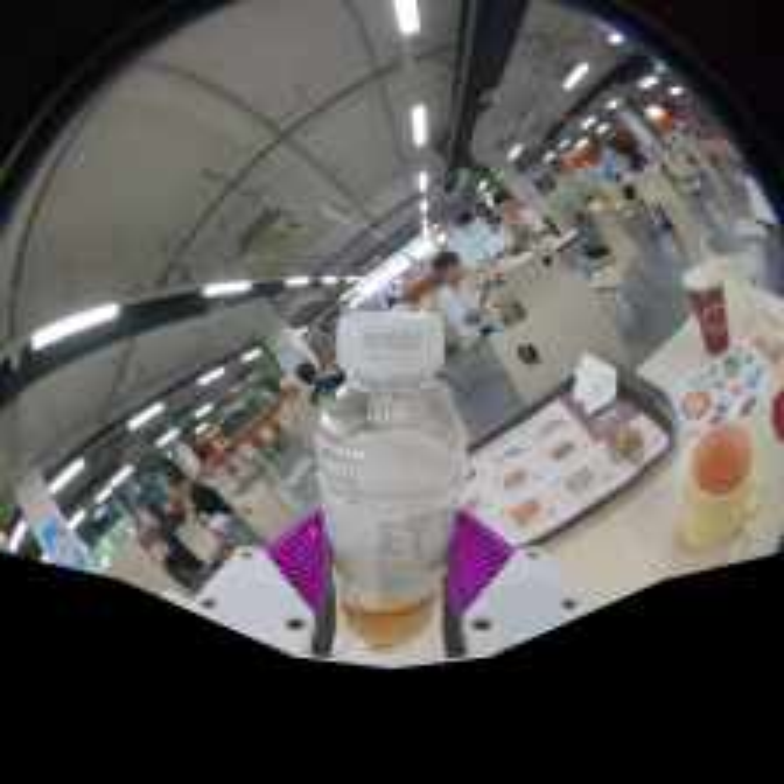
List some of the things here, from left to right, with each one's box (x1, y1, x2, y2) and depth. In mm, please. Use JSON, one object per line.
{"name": "beige chair", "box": [175, 518, 224, 567], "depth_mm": 2158}
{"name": "beige chair", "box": [224, 480, 298, 542], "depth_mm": 1183}
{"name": "burger", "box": [462, 494, 480, 514], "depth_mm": 464}
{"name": "beige chair", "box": [490, 273, 626, 402], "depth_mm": 664}
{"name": "burger", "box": [504, 469, 528, 490], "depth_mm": 440}
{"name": "beige chair", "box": [504, 242, 570, 315], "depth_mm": 1443}
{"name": "burger", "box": [511, 497, 542, 525], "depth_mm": 369}
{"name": "beige chair", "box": [546, 192, 578, 234], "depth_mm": 4920}
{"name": "burger", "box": [550, 441, 578, 462], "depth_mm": 412}
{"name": "burger", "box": [564, 469, 595, 494], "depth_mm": 340}
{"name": "crumpled white napkin", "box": [574, 354, 620, 416], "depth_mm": 435}
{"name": "beige chair", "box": [592, 206, 662, 329], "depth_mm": 1290}
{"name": "burger", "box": [609, 427, 644, 466], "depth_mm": 319}

